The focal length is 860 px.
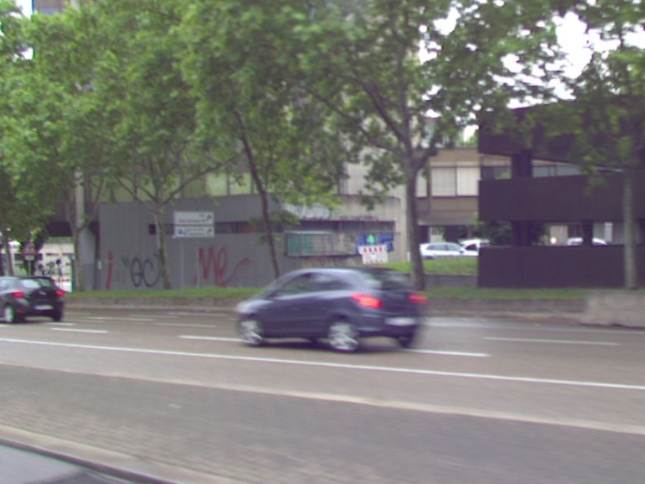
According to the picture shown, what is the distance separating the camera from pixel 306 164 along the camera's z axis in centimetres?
3359

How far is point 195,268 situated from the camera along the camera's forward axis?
47.8 m

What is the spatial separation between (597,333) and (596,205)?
1319 centimetres

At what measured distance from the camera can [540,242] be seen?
38105mm

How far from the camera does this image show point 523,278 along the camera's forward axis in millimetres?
31814

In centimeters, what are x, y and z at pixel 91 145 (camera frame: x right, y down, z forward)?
(-917, -374, 3590)

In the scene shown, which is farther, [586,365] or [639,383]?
[586,365]

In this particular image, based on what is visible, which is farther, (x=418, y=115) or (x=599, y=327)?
(x=418, y=115)

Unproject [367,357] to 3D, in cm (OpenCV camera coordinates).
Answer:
(73, 180, 1368)

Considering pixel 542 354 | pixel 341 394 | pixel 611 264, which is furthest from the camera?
pixel 611 264

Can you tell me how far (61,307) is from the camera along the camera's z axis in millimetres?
27662

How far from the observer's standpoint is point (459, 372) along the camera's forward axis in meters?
11.4

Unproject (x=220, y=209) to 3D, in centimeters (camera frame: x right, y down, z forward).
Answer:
(-520, -164, 4592)

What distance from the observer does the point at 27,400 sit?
9578 millimetres

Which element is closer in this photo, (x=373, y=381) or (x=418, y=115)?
(x=373, y=381)

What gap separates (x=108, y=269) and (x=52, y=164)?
16045 millimetres

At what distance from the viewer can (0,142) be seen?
4132 centimetres

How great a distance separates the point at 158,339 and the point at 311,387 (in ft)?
33.2

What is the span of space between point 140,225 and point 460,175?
19.5 m

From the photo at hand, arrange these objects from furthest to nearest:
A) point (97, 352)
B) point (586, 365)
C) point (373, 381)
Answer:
point (97, 352), point (586, 365), point (373, 381)

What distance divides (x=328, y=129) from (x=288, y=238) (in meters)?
8.45

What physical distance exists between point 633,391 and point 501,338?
7.89 meters

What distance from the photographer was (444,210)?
5393 centimetres
